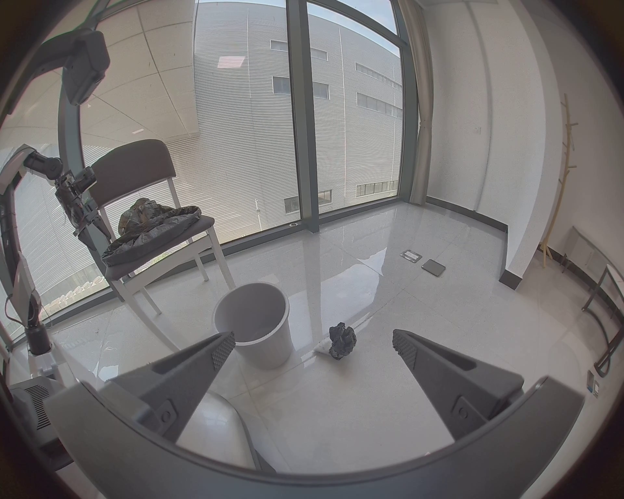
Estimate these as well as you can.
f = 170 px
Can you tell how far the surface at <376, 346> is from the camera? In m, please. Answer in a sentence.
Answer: The depth of the surface at <376, 346> is 0.55 m.
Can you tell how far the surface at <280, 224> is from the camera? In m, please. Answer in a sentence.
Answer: The depth of the surface at <280, 224> is 1.35 m.
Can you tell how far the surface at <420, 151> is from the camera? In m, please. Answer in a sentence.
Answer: The depth of the surface at <420, 151> is 1.61 m.
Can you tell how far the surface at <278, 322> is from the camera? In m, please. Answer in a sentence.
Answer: The depth of the surface at <278, 322> is 0.60 m.
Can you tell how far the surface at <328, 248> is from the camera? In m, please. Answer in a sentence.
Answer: The depth of the surface at <328, 248> is 1.14 m.
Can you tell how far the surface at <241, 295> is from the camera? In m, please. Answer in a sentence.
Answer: The depth of the surface at <241, 295> is 0.52 m.
